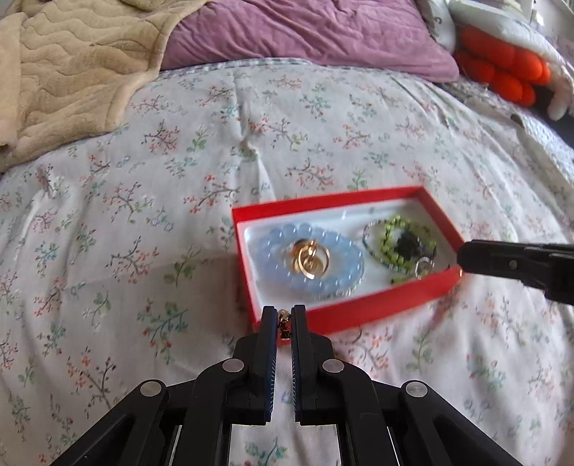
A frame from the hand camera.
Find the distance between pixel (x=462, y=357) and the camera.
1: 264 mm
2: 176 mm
2
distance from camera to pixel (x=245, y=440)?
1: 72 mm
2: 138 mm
2
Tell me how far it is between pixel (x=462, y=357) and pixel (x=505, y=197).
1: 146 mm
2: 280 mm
2
